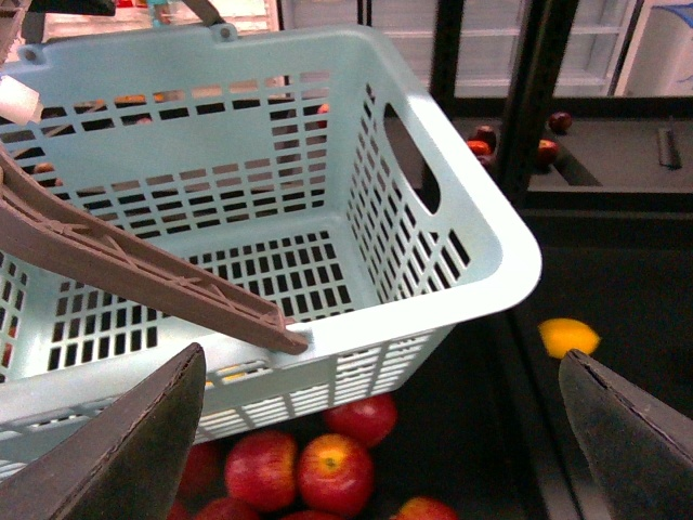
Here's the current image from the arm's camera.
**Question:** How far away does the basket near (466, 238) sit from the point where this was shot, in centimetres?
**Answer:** Its depth is about 24.0 centimetres.

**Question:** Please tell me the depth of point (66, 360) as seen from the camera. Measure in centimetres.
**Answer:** Its depth is about 36.7 centimetres.

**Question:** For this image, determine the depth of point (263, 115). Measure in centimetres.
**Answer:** It's 38.0 centimetres away.

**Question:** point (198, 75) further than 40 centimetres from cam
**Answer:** no

